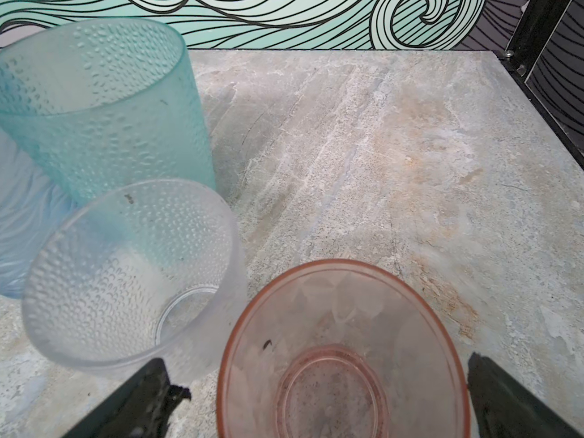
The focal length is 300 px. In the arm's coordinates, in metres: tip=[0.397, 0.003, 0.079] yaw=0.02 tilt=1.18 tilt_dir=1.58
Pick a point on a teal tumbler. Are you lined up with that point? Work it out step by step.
Teal tumbler: pixel (96, 66)
Spot straight below the gripper: (306, 415)
Error right in the picture ~ -0.119 m
Error up in the picture ~ 0.132 m
Picture right, in the arm's axes = (cos(yaw), sin(yaw)) = (cos(0.02), sin(0.02)) = (1.000, 0.020)
Picture up, in the arm's axes = (-sin(yaw), cos(yaw)) = (-0.020, 1.000)
Move = error right * picture right + error up * picture up = -0.119 * (1.000, 0.020) + 0.132 * (-0.020, 1.000) = (-0.122, 0.130) m
Target = tip + move = (0.397, 0.003) + (-0.122, 0.130) = (0.275, 0.133) m
Length of the move = sqrt((-0.122)**2 + 0.130**2) = 0.178 m
Lined up (within 0.02 m)? 0.178 >= 0.02, so no
